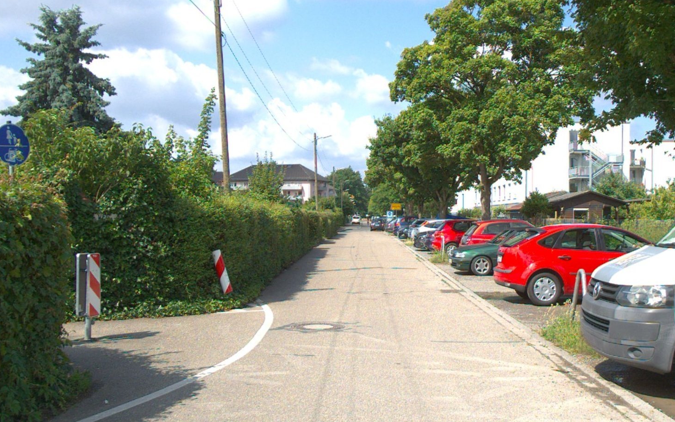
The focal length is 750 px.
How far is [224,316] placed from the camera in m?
12.1

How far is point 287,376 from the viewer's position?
7368 millimetres

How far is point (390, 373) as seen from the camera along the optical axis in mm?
7544

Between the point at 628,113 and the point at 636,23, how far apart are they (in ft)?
5.09

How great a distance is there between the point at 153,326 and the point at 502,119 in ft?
50.3

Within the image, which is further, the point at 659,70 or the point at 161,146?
the point at 161,146

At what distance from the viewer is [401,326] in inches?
427

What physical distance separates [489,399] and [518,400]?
0.82ft

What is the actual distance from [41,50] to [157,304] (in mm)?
35779

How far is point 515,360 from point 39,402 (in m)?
4.85

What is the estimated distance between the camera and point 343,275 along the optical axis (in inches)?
810

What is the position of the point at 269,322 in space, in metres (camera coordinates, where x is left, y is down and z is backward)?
(1.00, 1.57, -11.06)

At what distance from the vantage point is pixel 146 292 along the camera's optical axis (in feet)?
39.3

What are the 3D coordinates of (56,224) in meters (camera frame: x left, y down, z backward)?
(2.18, 0.11, -5.94)

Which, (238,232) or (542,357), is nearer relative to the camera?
(542,357)

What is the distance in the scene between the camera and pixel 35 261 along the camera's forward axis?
18.7 feet

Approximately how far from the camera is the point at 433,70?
2499cm

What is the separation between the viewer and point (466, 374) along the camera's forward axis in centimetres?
749

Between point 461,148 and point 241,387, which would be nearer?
point 241,387

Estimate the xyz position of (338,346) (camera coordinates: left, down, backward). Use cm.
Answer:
(-1, 158, -914)

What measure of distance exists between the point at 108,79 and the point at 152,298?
35.7 metres

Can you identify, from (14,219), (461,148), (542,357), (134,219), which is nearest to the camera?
(14,219)

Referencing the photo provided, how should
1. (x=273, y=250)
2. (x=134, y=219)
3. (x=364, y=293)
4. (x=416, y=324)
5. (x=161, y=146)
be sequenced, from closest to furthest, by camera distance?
(x=416, y=324)
(x=134, y=219)
(x=161, y=146)
(x=364, y=293)
(x=273, y=250)
